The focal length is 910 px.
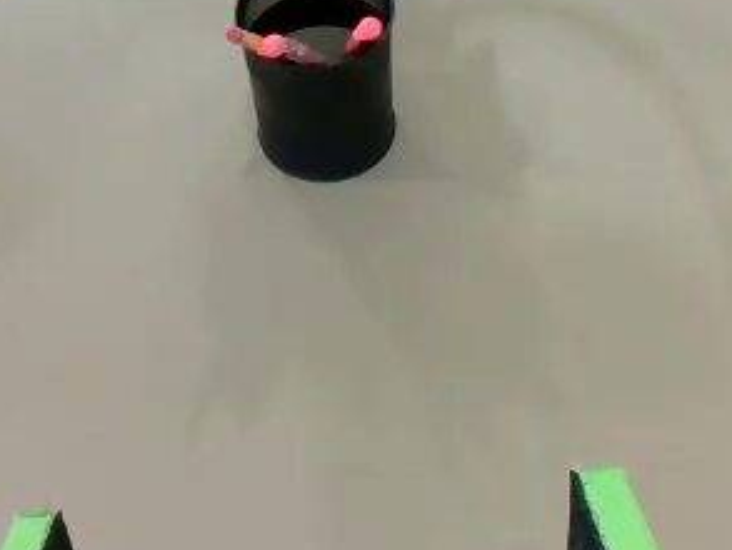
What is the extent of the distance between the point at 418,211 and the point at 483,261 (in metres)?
0.047

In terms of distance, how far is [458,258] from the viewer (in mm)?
493

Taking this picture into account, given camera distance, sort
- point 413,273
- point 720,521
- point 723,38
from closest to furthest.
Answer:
1. point 720,521
2. point 413,273
3. point 723,38

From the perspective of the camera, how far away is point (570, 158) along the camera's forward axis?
0.521 meters

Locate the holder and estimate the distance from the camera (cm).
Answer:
[318, 103], 45.6 cm

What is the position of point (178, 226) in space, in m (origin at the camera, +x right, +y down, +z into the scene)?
(-0.106, -0.028, 0.508)

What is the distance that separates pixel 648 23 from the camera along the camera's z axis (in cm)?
57.2

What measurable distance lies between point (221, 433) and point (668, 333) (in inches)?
9.46

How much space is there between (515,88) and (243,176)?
0.575 ft

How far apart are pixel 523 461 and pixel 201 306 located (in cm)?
18.8

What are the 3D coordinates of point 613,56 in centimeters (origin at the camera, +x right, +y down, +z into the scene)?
(16.0, -13.9, 55.8)

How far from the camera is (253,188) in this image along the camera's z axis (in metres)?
0.519

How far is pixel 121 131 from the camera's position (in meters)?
0.541

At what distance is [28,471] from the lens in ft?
1.447

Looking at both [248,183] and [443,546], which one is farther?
[248,183]

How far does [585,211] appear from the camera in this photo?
50.4 centimetres

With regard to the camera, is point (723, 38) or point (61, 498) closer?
point (61, 498)

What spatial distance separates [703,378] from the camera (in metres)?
0.454
